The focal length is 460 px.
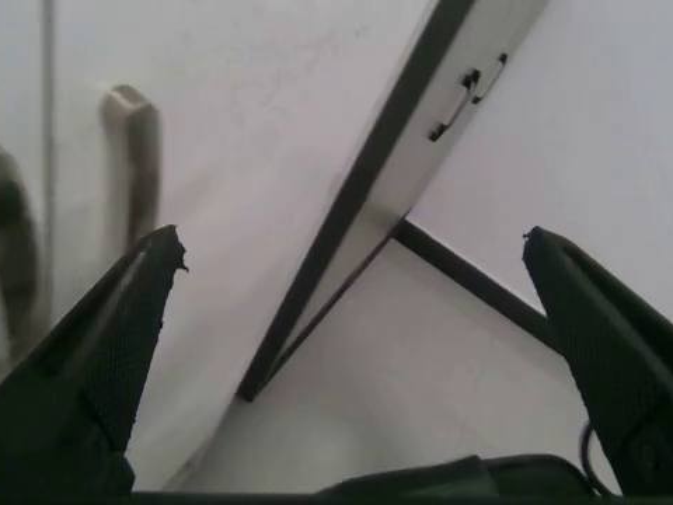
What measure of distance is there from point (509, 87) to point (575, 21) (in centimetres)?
14.7

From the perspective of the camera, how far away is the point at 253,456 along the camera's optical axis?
0.689 meters

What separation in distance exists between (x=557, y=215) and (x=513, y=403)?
0.423m

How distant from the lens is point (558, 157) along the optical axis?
0.923 metres

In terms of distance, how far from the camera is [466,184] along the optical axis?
103.0 centimetres

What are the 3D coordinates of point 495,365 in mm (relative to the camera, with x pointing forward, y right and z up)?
(1081, 372, -265)

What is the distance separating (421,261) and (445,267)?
0.258ft

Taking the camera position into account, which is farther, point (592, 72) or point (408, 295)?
point (408, 295)

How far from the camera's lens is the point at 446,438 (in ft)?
2.876

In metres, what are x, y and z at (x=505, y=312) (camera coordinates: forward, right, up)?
(1.129, 0.410, -0.145)

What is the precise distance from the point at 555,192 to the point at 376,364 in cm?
50.7

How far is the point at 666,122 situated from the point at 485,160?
0.313 meters

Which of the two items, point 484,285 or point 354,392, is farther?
point 484,285

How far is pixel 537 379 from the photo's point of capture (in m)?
1.119

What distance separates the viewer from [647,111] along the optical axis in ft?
2.706

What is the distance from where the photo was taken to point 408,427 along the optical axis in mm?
853

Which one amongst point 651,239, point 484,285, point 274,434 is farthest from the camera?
point 484,285

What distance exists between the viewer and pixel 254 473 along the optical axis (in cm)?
67.4

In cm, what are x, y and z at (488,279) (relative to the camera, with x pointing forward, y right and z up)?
(110.0, 36.0, -6.5)

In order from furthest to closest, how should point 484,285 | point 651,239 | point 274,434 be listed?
point 484,285 → point 651,239 → point 274,434

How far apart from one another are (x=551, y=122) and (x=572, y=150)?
0.069m

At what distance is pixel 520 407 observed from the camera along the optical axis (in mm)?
1030
